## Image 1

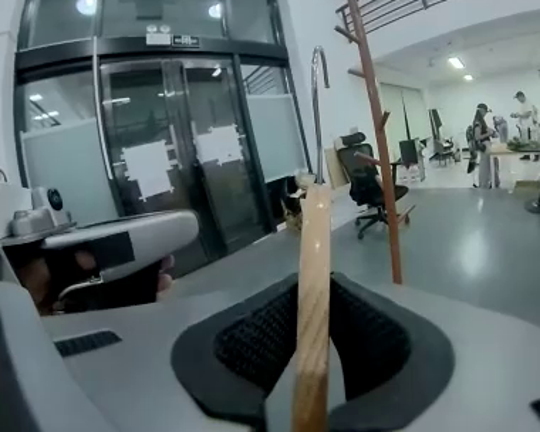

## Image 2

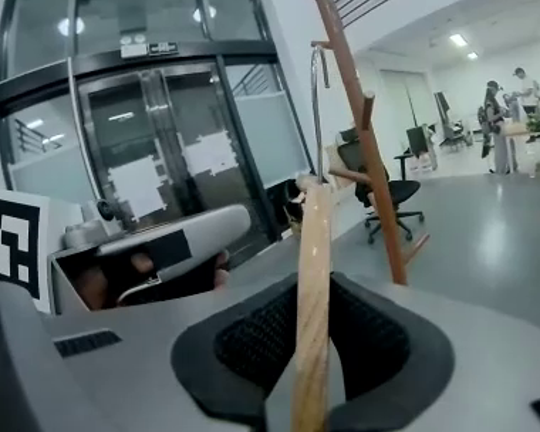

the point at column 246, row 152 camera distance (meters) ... 2.74
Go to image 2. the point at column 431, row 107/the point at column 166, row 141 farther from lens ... point at column 431, row 107
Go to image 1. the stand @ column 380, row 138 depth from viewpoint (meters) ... 0.56
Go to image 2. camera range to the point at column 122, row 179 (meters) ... 2.18
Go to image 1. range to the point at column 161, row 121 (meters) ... 2.32
